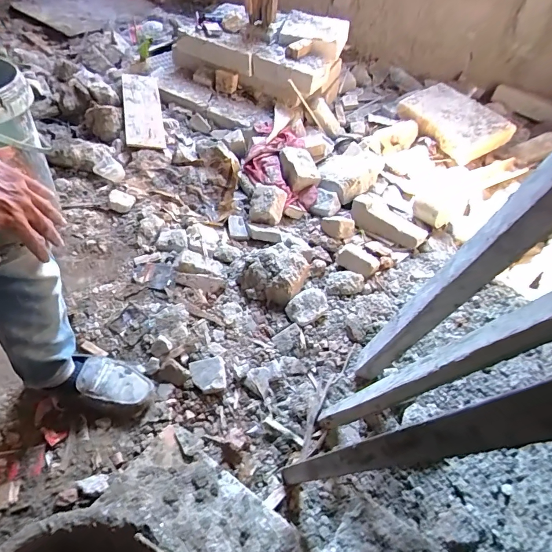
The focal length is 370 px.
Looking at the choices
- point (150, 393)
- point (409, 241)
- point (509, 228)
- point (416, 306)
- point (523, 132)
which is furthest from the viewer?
point (523, 132)

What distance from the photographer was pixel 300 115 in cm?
151.6

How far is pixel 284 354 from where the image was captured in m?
0.905

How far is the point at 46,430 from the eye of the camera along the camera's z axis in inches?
29.60

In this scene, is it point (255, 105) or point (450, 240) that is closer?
point (450, 240)

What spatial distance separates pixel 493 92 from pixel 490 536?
6.859ft

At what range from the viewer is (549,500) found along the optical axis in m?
0.566

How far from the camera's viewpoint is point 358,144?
58.91 inches

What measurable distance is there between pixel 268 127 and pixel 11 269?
44.22 inches

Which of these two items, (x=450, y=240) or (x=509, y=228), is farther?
(x=450, y=240)

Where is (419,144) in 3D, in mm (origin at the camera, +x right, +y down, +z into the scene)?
(626, -575, 1627)

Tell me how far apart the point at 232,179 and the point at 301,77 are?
0.562m

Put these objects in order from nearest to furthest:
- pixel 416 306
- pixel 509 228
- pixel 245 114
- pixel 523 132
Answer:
pixel 509 228 → pixel 416 306 → pixel 245 114 → pixel 523 132

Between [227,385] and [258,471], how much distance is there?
0.627ft

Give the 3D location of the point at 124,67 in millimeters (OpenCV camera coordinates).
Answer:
(-658, -904, 1614)

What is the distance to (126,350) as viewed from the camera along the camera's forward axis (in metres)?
0.860

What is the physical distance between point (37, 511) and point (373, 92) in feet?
7.136

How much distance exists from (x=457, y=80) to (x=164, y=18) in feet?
5.010

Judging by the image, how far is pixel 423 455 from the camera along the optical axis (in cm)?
30.2

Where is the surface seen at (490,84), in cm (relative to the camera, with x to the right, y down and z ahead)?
(118.2, -105.5, 205.4)

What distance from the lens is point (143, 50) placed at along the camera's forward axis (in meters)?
1.561

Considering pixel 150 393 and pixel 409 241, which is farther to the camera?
pixel 409 241

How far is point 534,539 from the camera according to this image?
0.556 meters
